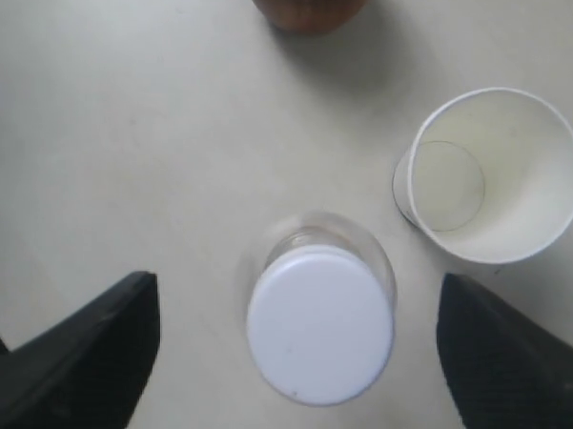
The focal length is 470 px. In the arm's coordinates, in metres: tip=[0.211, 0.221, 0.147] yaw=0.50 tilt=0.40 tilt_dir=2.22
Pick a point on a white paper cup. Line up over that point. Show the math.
White paper cup: pixel (496, 176)
Where the gripper would land: (301, 302)
Error right in the picture ≈ 0.101 m
Error up in the picture ≈ 0.041 m
Picture right, in the arm's axes = (cos(yaw), sin(yaw)) = (cos(0.50), sin(0.50)) = (0.878, 0.479)
Picture up, in the arm's axes = (-sin(yaw), cos(yaw)) = (-0.479, 0.878)
Move = error right · picture right + error up · picture up = 0.101 · (0.878, 0.479) + 0.041 · (-0.479, 0.878) = (0.069, 0.084) m
Target = tip + move = (0.211, 0.221) + (0.069, 0.084) = (0.280, 0.305) m
Length of the move = √(0.069² + 0.084²) = 0.109 m
Already lined up (within 0.02 m)? 0.109 ≥ 0.02, so no
